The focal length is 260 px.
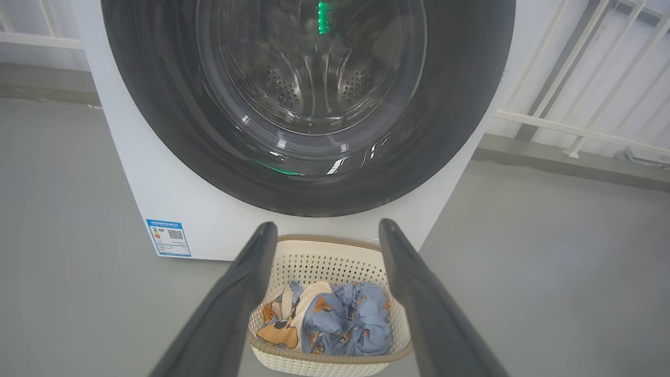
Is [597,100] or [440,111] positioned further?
[597,100]

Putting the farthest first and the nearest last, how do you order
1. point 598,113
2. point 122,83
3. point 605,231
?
point 598,113, point 605,231, point 122,83

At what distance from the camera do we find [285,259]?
539mm

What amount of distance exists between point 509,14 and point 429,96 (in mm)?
120

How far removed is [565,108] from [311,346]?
1.575 meters

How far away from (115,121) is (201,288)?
1.168 ft

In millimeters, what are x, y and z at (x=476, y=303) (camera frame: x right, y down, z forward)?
(343, 293, 616)

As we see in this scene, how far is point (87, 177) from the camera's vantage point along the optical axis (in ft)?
2.399

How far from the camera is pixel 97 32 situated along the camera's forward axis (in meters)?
0.307

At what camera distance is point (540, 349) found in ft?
1.793

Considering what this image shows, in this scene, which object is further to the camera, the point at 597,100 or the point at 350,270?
the point at 597,100

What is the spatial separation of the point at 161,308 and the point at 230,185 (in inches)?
11.95

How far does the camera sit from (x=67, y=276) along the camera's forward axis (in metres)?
0.501

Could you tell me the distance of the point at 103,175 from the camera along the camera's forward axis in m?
0.747

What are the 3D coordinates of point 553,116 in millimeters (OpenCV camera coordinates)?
(1116, -333, 1287)

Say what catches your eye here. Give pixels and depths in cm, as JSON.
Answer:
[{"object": "basket", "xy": [324, 264], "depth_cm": 56.0}]

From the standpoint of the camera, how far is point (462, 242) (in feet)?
2.547

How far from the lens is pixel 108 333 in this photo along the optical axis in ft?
1.444
